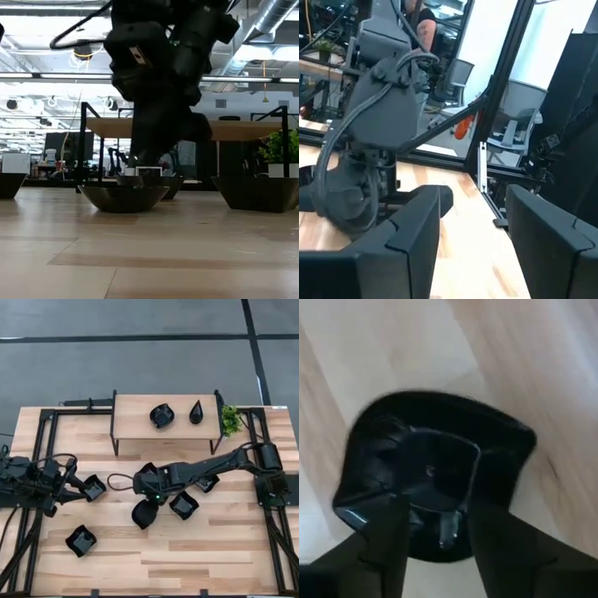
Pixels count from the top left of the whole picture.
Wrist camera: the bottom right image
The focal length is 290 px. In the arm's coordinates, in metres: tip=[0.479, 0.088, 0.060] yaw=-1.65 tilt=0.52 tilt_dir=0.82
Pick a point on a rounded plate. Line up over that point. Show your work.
Rounded plate: at (433, 488)
Where the gripper would land: (456, 496)
Offset right in the image ~ -0.010 m
Offset up in the image ~ 0.003 m
Image right, in the arm's axes = (cos(yaw), sin(yaw)) = (cos(-1.65), sin(-1.65)) = (-0.079, -0.997)
Image up, in the arm's axes = (-sin(yaw), cos(yaw)) = (0.997, -0.079)
Move = offset right * image right + offset up * image up = -0.010 * (-0.079, -0.997) + 0.003 * (0.997, -0.079) = (0.004, 0.010) m
Goal = tip + move = (0.479, 0.088) + (0.004, 0.010) = (0.483, 0.098) m
Length of the move = sqrt(0.004**2 + 0.010**2) = 0.011 m
Lined up already (within 0.02 m)? 0.011 < 0.02, so yes
